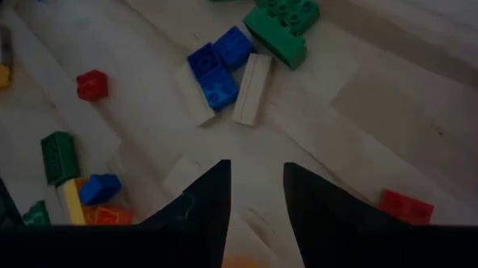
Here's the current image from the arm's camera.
(1) Nudging the green brick located at x=60, y=159 so it sits nearer the image's vertical centre line means moving it which way, right or left?
Solution: right
(2) Is the blue brick located at x=234, y=48's center x pixel coordinate less than the green brick located at x=60, y=159's?
Solution: no
